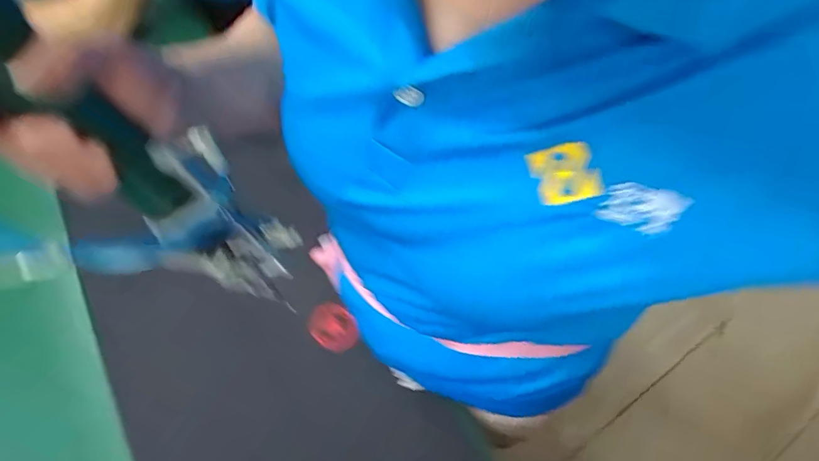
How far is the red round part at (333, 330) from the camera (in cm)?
52.3
